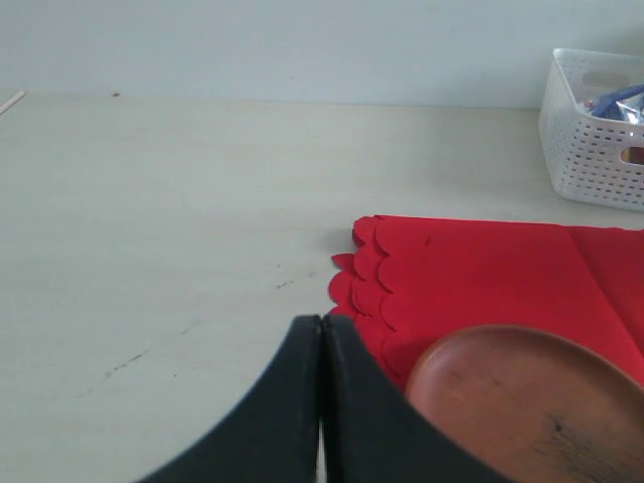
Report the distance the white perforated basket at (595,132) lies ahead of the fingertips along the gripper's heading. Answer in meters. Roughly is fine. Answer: 0.33 meters or so.
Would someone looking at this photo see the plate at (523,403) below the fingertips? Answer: Yes.
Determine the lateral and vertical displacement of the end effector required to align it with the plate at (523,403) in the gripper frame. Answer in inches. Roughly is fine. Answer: Shift 5 inches right and 5 inches down.
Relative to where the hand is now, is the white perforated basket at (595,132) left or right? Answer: That's right.
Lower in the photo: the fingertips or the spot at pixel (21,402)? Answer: The spot at pixel (21,402) is lower in the photo.
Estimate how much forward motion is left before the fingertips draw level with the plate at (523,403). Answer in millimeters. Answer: 130 millimeters ahead.
